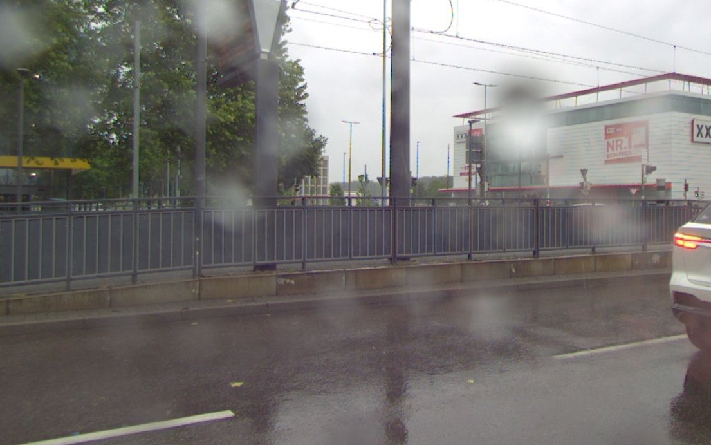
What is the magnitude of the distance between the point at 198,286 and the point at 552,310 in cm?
605

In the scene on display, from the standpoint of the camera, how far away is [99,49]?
120 feet

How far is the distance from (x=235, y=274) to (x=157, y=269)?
3.11ft

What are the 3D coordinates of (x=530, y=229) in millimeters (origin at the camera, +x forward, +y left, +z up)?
(10620, -2974, -112)

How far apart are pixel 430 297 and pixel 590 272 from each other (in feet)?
11.1

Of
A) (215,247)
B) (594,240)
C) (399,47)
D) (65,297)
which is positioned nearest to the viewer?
(65,297)

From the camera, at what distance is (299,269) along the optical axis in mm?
8406

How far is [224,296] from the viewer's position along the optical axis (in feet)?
25.5

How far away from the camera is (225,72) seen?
9172 mm

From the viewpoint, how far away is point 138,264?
7.56 meters

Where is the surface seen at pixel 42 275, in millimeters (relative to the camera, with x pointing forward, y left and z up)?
(7081, 3394, -545)

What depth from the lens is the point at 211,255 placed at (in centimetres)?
800

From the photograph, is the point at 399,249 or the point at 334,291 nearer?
the point at 334,291

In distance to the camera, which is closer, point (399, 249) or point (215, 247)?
point (215, 247)

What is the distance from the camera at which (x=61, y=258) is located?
7.19 metres

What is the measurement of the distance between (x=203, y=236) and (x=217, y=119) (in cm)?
2798

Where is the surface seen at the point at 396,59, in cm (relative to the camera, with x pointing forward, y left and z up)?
(961, -64, 240)

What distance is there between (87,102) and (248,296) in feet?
106

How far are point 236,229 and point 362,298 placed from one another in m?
1.84

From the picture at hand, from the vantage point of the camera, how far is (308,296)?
809cm

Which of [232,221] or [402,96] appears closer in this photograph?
[232,221]

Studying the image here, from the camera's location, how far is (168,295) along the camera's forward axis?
7602 mm

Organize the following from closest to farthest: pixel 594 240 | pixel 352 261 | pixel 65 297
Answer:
1. pixel 65 297
2. pixel 352 261
3. pixel 594 240
